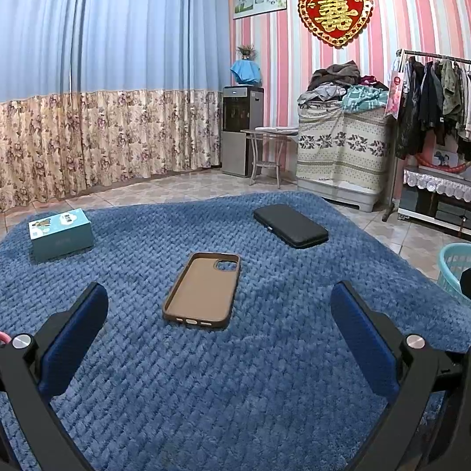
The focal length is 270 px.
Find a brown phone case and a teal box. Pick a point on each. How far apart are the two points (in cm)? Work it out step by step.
Brown phone case: pixel (202, 290), depth ≈ 33.2 cm
Teal box: pixel (60, 235), depth ≈ 38.4 cm
Difference in the image plane ≈ 24.1 cm
Depth difference = 38.4 - 33.2 = 5.2 cm
Total distance = sqrt(difference in the image plane^2 + depth difference^2) = sqrt(24.1^2 + 5.2^2) = 24.7 cm
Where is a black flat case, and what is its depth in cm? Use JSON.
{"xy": [291, 226], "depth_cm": 48.2}
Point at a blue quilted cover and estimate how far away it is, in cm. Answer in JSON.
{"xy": [200, 369], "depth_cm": 21.7}
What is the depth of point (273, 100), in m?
2.856
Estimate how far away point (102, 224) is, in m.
0.497
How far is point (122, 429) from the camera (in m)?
0.151
